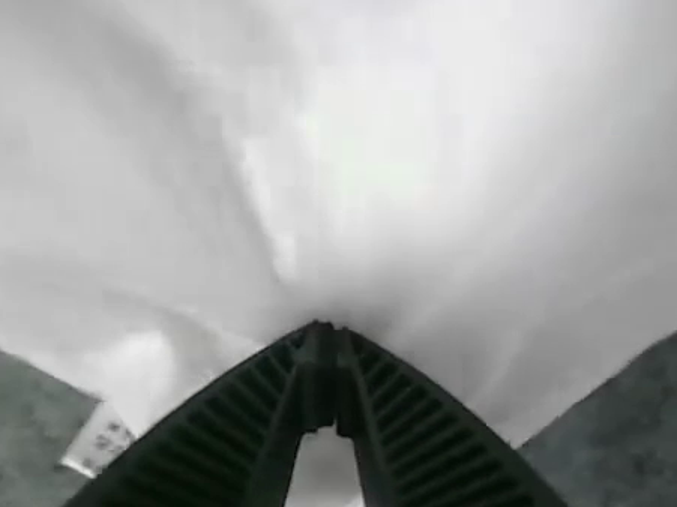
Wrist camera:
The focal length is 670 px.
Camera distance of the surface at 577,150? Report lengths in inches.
roughly 5.0 inches

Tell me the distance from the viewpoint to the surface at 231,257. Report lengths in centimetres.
roughly 12.9 centimetres

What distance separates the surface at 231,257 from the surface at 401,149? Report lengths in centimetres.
roughly 3.8 centimetres

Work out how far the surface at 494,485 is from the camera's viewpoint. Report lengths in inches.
roughly 3.5 inches

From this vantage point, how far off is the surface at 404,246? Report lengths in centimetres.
roughly 12.5 centimetres

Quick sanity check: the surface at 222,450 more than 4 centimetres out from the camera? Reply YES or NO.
YES

